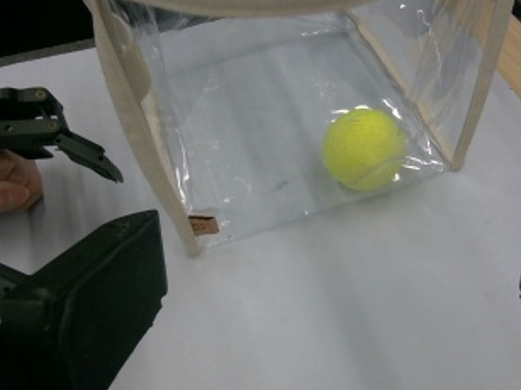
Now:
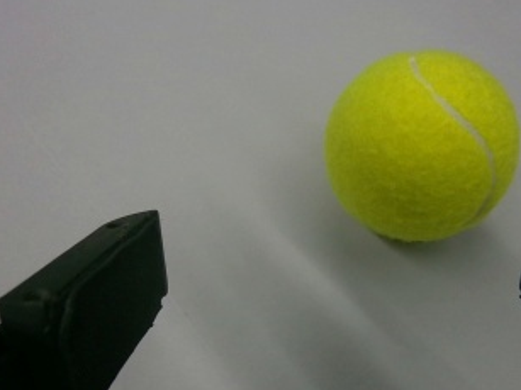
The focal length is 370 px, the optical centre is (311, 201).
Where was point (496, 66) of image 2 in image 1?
out of view
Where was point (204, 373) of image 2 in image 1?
out of view
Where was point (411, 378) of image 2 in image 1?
out of view
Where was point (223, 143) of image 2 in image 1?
out of view
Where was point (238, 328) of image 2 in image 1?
out of view
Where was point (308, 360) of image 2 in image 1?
out of view
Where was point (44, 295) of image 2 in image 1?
on the gripper
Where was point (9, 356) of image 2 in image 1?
on the gripper
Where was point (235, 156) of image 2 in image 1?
out of view
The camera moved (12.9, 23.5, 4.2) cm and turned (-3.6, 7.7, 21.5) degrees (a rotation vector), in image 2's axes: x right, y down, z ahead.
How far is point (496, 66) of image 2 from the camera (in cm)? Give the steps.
In image 1: out of view, so can't triangulate
Depth by eye ≈ 19.0 cm
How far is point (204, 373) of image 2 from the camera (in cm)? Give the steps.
In image 1: out of view, so can't triangulate
Depth by eye ≈ 13.5 cm
